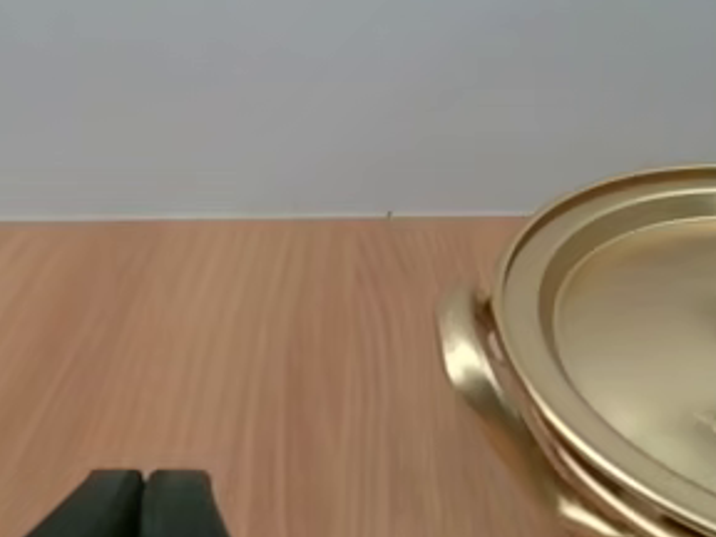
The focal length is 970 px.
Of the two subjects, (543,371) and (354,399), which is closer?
(543,371)

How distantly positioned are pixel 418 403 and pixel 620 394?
12.0 centimetres

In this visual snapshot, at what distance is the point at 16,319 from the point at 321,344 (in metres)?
0.138

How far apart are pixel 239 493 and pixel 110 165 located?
0.223 meters

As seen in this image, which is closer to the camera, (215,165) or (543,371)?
(543,371)

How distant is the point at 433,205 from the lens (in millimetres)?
501

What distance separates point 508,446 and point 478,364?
2.2cm

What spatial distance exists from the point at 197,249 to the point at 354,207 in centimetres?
8.5

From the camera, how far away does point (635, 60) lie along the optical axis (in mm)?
458

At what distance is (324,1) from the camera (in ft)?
1.436

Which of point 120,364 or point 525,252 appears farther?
point 120,364

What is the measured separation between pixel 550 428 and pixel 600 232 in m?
0.080

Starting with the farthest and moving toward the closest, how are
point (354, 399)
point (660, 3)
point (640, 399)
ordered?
point (660, 3) > point (354, 399) > point (640, 399)

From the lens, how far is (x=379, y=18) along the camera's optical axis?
0.443 metres

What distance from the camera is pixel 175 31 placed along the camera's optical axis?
0.444 m

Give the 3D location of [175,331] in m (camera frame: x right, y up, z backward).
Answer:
(-0.078, -0.027, -0.406)

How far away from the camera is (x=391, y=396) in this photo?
36.5cm

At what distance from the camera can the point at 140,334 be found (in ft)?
1.329

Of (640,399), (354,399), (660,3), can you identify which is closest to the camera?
(640,399)

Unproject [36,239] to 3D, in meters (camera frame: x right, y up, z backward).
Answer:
(-0.164, 0.015, -0.480)

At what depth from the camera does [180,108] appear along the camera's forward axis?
1.531 ft

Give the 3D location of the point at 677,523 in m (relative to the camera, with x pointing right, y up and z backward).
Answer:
(0.069, -0.056, -0.222)

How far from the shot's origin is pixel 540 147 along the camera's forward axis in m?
0.483
